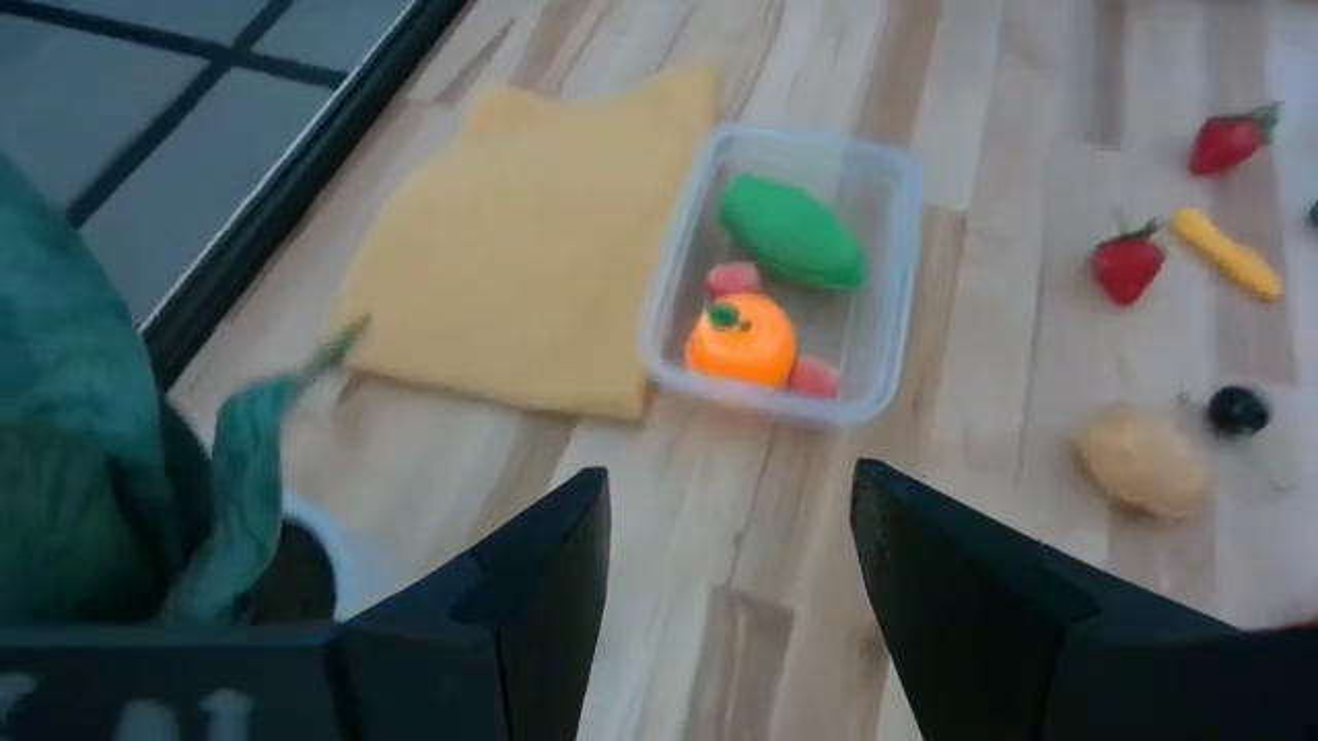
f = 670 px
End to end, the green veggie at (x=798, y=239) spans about 0.09 m.
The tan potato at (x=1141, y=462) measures 0.04 m across.
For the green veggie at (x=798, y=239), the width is 0.05 m.
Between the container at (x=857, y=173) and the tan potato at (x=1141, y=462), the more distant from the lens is the container.
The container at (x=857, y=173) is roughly 0.12 m across.
